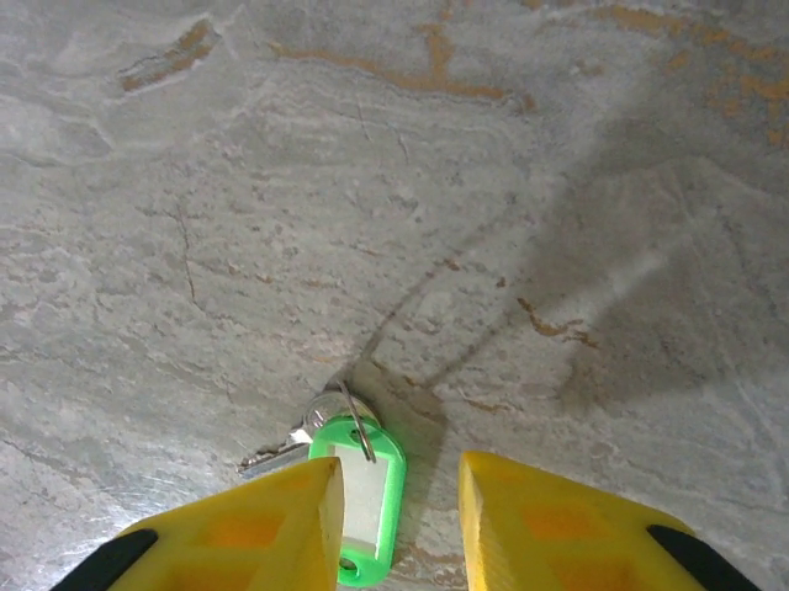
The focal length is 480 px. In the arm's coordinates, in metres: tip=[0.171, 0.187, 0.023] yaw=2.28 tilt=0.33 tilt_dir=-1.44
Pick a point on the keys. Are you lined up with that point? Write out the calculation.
Keys: at (359, 486)
Going straight down, the gripper lands at: (415, 446)
Error right in the picture ≈ -0.013 m
Error up in the picture ≈ -0.011 m
Picture right, in the arm's axes = (cos(yaw), sin(yaw)) = (cos(2.28), sin(2.28)) = (-0.651, 0.759)
Picture up, in the arm's axes = (-sin(yaw), cos(yaw)) = (-0.759, -0.651)
Move = error right × picture right + error up × picture up = -0.013 × (-0.651, 0.759) + (-0.011) × (-0.759, -0.651) = (0.017, -0.003) m
Target = tip + move = (0.171, 0.187) + (0.017, -0.003) = (0.188, 0.184) m
Length of the move = √(0.017² + (-0.003)²) = 0.017 m
Lined up (within 0.02 m)? 0.017 < 0.02, so yes
